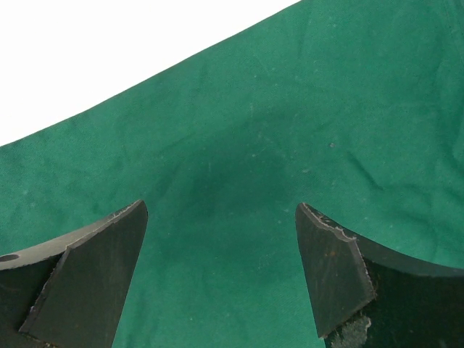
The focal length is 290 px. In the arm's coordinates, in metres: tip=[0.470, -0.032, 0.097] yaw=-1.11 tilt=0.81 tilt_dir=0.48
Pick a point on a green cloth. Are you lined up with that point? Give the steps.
Green cloth: pixel (328, 106)
Where the gripper would land if lowered straight down: (226, 191)
Gap right in the picture ≈ 0.077 m
Gap up in the picture ≈ 0.066 m
Picture right, in the arm's axes = (cos(yaw), sin(yaw)) = (cos(-1.11), sin(-1.11)) = (0.445, -0.896)
Picture up, in the arm's axes = (-sin(yaw), cos(yaw)) = (0.896, 0.445)
Move = gap right × picture right + gap up × picture up = 0.077 × (0.445, -0.896) + 0.066 × (0.896, 0.445) = (0.093, -0.040) m
Target = tip + move = (0.470, -0.032) + (0.093, -0.040) = (0.563, -0.072) m
Distance to move = √(0.093² + (-0.040)²) = 0.101 m
Lined up (within 0.02 m)? 0.101 ≥ 0.02, so no
